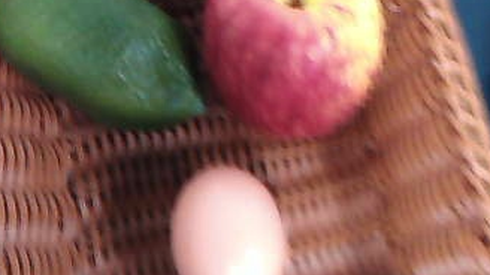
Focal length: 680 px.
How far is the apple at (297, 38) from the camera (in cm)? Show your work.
True size: about 6.7 cm
Opposite edges: (203, 38), (383, 38)
Size in pixels = 383 - 203 = 180 px
Depth = focal length * true size / size in pixels = 680 * 6.7 / 180 = 25.3 cm
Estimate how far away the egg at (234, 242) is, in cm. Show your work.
True size: about 4.2 cm
Opposite edges: (173, 259), (283, 229)
Size in pixels = sqrt((283 - 173)^2 + (259 - 229)^2) = 114 px
Depth = focal length * true size / size in pixels = 680 * 4.2 / 114 = 25.1 cm
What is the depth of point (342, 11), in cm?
24.4
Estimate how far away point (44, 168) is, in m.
0.27
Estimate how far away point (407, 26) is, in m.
0.28
